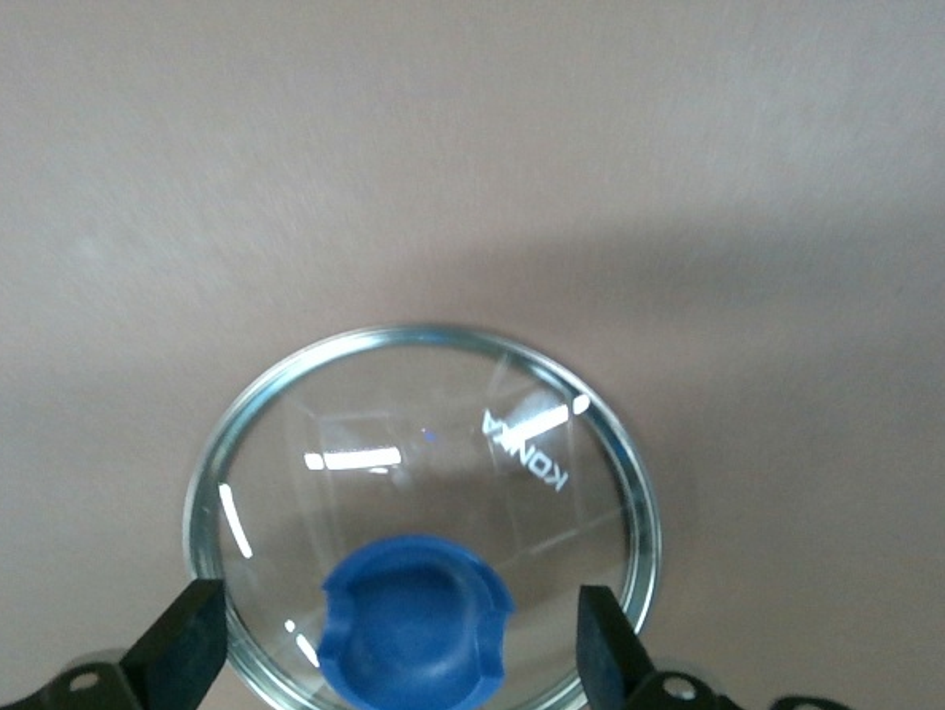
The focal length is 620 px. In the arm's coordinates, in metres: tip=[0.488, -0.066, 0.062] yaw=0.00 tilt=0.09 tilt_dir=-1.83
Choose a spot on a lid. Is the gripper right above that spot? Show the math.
Lid: pixel (422, 462)
Going straight down, the gripper lands at: (405, 599)
Error right in the image ≈ 0.002 m
Error up in the image ≈ 0.025 m
Image right, in the arm's axes = (cos(yaw), sin(yaw)) = (cos(0.00), sin(0.00)) = (1.000, 0.000)
Image up, in the arm's axes = (-sin(yaw), cos(yaw)) = (0.000, 1.000)
Move = error right · image right + error up · image up = 0.002 · (1.000, 0.000) + 0.025 · (0.000, 1.000) = (0.002, 0.025) m
New position = tip + move = (0.488, -0.066) + (0.002, 0.025) = (0.490, -0.041) m
Length of the move = √(0.002² + 0.025²) = 0.025 m
Lined up (within 0.02 m)? 0.025 ≥ 0.02, so no
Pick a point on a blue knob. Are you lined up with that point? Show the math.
Blue knob: pixel (412, 623)
Going straight down, the gripper lands at: (405, 599)
Error right in the image ≈ 0.001 m
Error up in the image ≈ -0.008 m
Image right, in the arm's axes = (cos(yaw), sin(yaw)) = (cos(0.00), sin(0.00)) = (1.000, 0.000)
Image up, in the arm's axes = (-sin(yaw), cos(yaw)) = (0.000, 1.000)
Move = error right · image right + error up · image up = 0.001 · (1.000, 0.000) + (-0.008) · (0.000, 1.000) = (0.001, -0.008) m
New position = tip + move = (0.488, -0.066) + (0.001, -0.008) = (0.489, -0.074) m
Length of the move = √(0.001² + (-0.008)²) = 0.008 m
Lined up (within 0.02 m)? 0.008 < 0.02, so yes
